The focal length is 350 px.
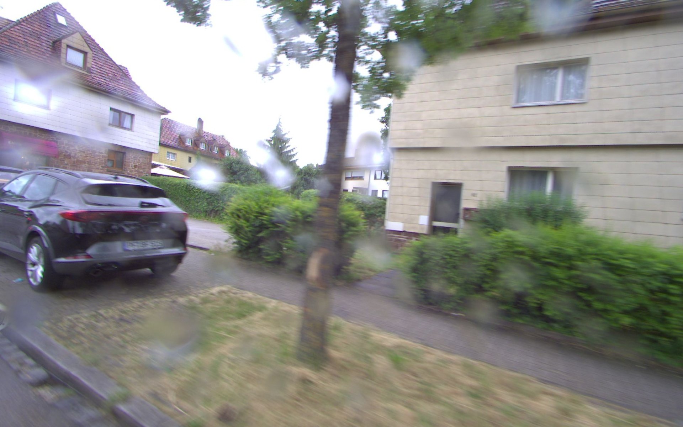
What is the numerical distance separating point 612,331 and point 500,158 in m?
6.16

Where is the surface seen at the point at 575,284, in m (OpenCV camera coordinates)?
(2.97, 0.76, 4.48)

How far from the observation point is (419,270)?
5766mm

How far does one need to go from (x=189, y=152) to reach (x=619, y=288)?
2304 inches

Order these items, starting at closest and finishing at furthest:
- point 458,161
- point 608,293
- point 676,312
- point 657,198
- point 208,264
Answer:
point 676,312 → point 608,293 → point 208,264 → point 657,198 → point 458,161

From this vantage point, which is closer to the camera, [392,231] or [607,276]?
[607,276]

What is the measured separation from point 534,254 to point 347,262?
3.06m

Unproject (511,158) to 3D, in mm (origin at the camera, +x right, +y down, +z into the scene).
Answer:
(4614, -1701, 9653)

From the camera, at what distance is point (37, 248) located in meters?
4.30

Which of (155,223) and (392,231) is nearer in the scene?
(155,223)

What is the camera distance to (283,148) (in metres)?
34.9

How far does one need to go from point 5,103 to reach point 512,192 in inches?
945

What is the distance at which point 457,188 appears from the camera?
10587 mm

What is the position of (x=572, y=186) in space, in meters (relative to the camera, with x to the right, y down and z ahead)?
(6.05, -0.94, 9.26)

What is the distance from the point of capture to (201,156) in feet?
188

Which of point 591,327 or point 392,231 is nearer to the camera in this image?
point 591,327

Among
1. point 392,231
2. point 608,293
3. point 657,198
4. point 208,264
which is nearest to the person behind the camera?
point 608,293

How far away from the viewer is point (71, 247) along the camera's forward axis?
4.15 metres

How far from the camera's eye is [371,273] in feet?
25.1

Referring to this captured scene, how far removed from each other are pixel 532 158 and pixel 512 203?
2.11 metres

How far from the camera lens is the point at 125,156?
23.6 m

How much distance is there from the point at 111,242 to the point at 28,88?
2156cm

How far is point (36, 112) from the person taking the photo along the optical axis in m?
19.1
